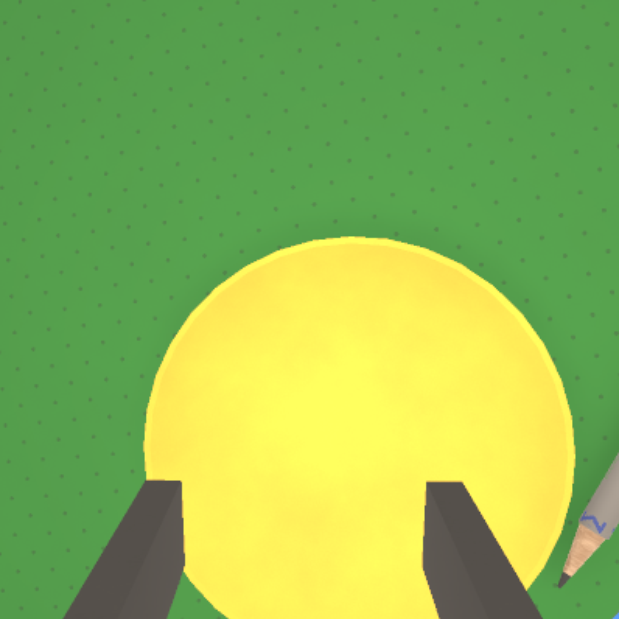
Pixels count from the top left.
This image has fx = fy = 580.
* **depth of the bowl near (352, 440):** 29.1 cm
* **camera depth of pixel (335, 70):** 30.6 cm
* **pixel (61, 182) camera distance:** 31.9 cm
* **viewer distance to pixel (106, 332):** 31.2 cm
* **pixel (602, 574) observed depth:** 28.0 cm
* **3D dist pixel (61, 182) to the bowl near (352, 440):** 20.8 cm
* **depth reading for pixel (285, 425):** 29.5 cm
